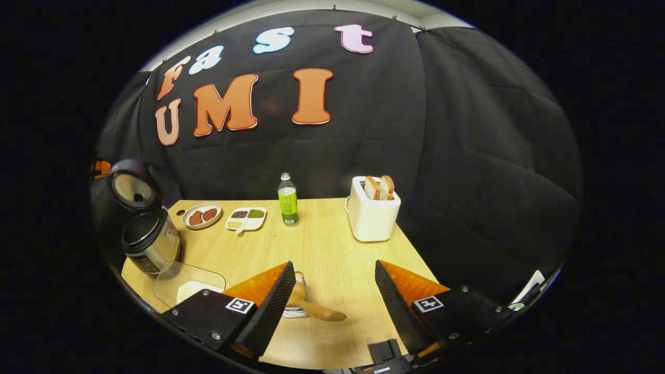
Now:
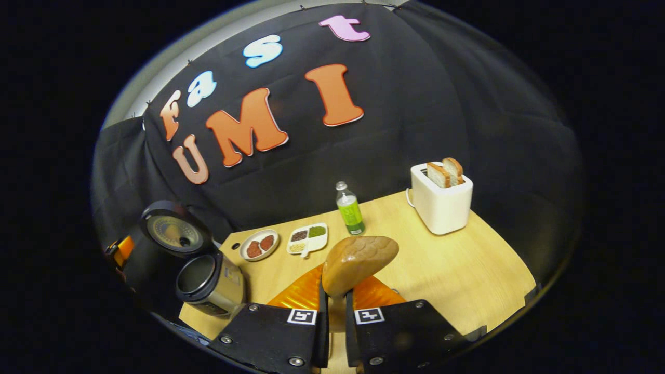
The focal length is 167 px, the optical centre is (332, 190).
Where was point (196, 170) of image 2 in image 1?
[168, 132]
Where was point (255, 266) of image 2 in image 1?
[193, 234]
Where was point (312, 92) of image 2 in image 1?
[293, 89]
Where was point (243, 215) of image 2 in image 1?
[195, 186]
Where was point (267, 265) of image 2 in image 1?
[204, 234]
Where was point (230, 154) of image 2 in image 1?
[202, 124]
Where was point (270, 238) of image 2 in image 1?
[213, 211]
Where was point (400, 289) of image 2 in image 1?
[313, 281]
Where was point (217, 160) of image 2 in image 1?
[190, 127]
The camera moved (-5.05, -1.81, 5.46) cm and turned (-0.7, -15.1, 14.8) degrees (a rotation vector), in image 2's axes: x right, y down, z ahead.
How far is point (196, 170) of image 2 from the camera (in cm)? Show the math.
In image 1: (168, 132)
Lens distortion: too large to triangulate
Estimated depth ≈ 68.1 cm
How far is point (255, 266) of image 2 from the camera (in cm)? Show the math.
In image 1: (193, 234)
Lens distortion: too large to triangulate
Estimated depth ≈ 51.6 cm
